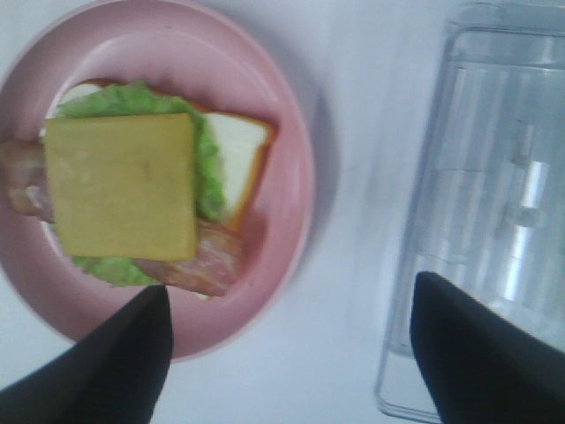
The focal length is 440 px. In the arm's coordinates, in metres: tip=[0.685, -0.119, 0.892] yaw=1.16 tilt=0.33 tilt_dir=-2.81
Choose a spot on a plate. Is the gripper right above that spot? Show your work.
Plate: at (179, 46)
Spot straight below the gripper: (332, 221)
Error right in the image ≈ -0.088 m
Error up in the image ≈ 0.099 m
Image right, in the arm's axes = (cos(yaw), sin(yaw)) = (cos(1.16), sin(1.16)) = (0.399, 0.917)
Image up, in the arm's axes = (-sin(yaw), cos(yaw)) = (-0.917, 0.399)
Move = error right × image right + error up × image up = -0.088 × (0.399, 0.917) + 0.099 × (-0.917, 0.399) = (-0.126, -0.041) m
New position = tip + move = (0.685, -0.119) + (-0.126, -0.041) = (0.559, -0.160) m
Distance to move = √((-0.126)² + (-0.041)²) = 0.133 m
Lined up (within 0.02 m)? 0.133 ≥ 0.02, so no
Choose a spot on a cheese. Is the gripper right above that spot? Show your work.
Cheese: at (120, 172)
Spot straight below the gripper: (332, 221)
Error right in the image ≈ -0.115 m
Error up in the image ≈ 0.028 m
Image right, in the arm's axes = (cos(yaw), sin(yaw)) = (cos(1.16), sin(1.16)) = (0.399, 0.917)
Image up, in the arm's axes = (-sin(yaw), cos(yaw)) = (-0.917, 0.399)
Move = error right × image right + error up × image up = -0.115 × (0.399, 0.917) + 0.028 × (-0.917, 0.399) = (-0.072, -0.094) m
New position = tip + move = (0.685, -0.119) + (-0.072, -0.094) = (0.613, -0.213) m
Distance to move = √((-0.072)² + (-0.094)²) = 0.118 m
Lined up (within 0.02 m)? 0.118 ≥ 0.02, so no
